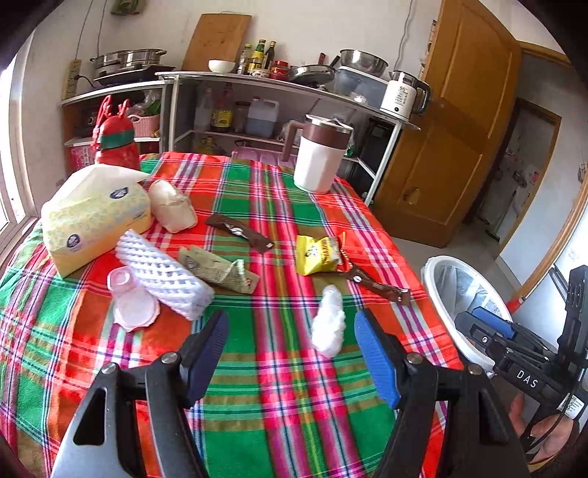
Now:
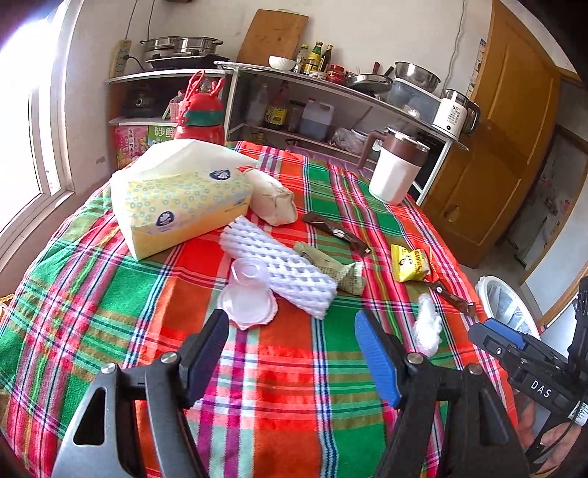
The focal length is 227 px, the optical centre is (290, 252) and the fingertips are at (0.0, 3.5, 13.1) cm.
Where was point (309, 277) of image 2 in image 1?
[176, 279]
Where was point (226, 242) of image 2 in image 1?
[119, 255]
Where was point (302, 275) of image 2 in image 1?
[170, 278]
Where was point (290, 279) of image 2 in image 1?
[161, 283]
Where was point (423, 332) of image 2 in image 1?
[319, 330]
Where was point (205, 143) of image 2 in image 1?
[106, 166]
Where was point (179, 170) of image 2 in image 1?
[89, 194]
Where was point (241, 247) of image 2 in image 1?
[128, 257]
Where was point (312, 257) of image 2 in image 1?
[197, 260]
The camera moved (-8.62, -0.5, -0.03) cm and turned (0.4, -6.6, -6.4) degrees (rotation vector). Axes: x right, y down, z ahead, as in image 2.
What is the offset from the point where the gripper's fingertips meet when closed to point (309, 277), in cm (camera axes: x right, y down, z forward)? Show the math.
Match in image 1: (176, 279)
Lens distortion: too large to triangulate
Depth ≈ 17.1 cm
Right of the camera = (x - centre x) * depth / focal length = (309 - 290) * 17.1 / 227 = 1.4 cm
Down from the camera = (y - centre y) * depth / focal length = (277 - 252) * 17.1 / 227 = 1.9 cm
From the fingertips = (right, down, depth) - fingertips = (1.4, 1.9, 17.1) - (0.0, 3.5, 13.1) = (1.4, -1.6, 4.0) cm
Is that point where the fingertips would close? no
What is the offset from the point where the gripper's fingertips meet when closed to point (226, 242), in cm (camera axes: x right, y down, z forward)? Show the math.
Match in image 1: (119, 255)
Lens distortion: too large to triangulate
Depth ≈ 18.6 cm
Right of the camera ≈ -5.4 cm
Down from the camera ≈ -0.8 cm
From the fingertips = (right, down, depth) - fingertips = (-5.4, -0.8, 18.6) - (0.0, 3.5, 13.1) = (-5.4, -4.3, 5.5) cm
Is that point where the fingertips would close? no
